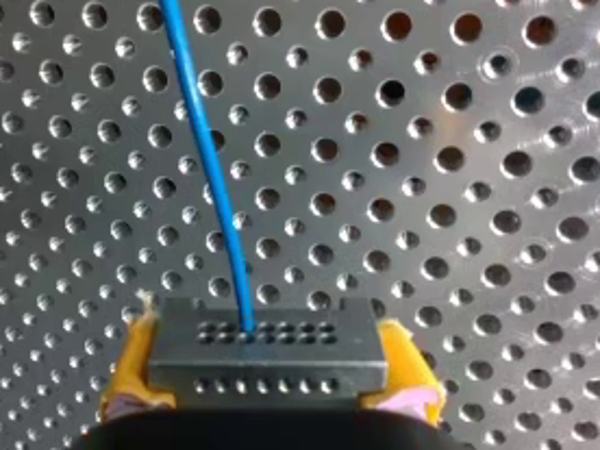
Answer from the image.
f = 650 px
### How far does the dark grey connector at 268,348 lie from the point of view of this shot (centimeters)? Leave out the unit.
11.0

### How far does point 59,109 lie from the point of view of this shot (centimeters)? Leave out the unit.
23.8

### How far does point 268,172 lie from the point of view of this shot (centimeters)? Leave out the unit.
23.1

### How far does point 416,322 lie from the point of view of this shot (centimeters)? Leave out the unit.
24.4

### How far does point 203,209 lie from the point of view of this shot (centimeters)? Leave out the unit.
24.2

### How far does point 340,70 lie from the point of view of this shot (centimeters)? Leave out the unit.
21.1

